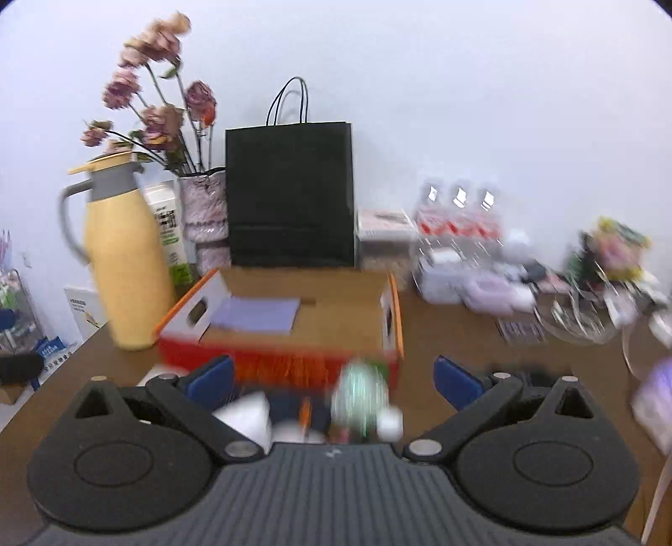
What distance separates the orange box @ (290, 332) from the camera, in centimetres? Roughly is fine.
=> 49 cm
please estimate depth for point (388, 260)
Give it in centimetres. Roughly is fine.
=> 58 cm
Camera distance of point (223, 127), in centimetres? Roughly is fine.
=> 62 cm
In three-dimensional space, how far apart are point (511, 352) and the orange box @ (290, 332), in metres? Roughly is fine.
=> 0.36 m
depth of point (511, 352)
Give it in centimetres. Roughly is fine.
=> 43 cm
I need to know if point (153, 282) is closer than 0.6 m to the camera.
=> yes
